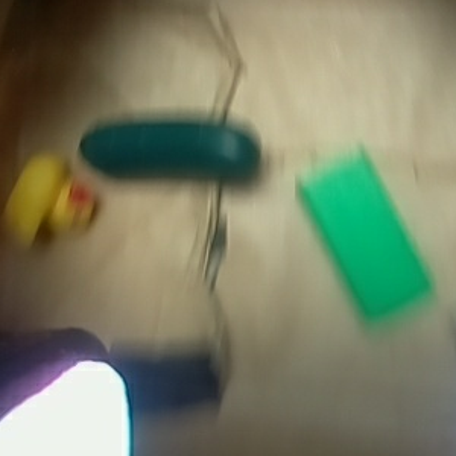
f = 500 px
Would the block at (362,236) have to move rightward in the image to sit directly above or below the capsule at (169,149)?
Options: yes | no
no
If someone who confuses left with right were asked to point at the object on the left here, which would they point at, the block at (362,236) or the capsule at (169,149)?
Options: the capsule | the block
the block
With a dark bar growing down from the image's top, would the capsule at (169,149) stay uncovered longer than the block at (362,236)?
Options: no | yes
no
